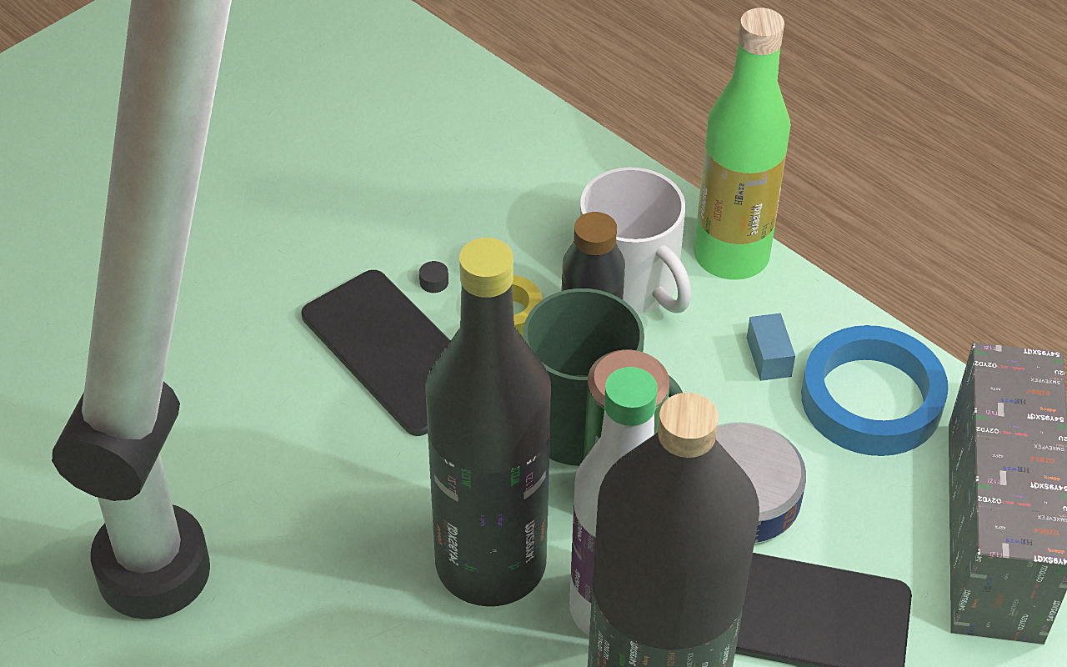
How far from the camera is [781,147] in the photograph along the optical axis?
1329mm

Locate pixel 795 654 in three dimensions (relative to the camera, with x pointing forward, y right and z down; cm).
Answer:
(119.5, 17.1, 20.9)

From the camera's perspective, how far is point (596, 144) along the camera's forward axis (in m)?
1.519

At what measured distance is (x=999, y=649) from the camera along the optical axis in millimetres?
1209

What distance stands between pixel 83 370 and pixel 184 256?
16.04 inches

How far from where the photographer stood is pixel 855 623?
47.67 inches

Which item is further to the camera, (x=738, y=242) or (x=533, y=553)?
(x=738, y=242)

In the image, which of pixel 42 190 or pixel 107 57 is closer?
pixel 42 190

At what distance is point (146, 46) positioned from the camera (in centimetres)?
83.6

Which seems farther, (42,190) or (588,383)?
(42,190)

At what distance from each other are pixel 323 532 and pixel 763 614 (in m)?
0.305

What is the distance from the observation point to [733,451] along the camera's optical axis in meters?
1.269

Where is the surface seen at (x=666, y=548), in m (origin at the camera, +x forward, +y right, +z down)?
(0.965, 0.070, 0.113)

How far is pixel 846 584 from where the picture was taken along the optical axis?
1230mm

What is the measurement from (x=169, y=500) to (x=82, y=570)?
11.0 centimetres

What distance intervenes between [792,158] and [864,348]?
115.5cm

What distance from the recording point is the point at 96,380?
105.2 cm
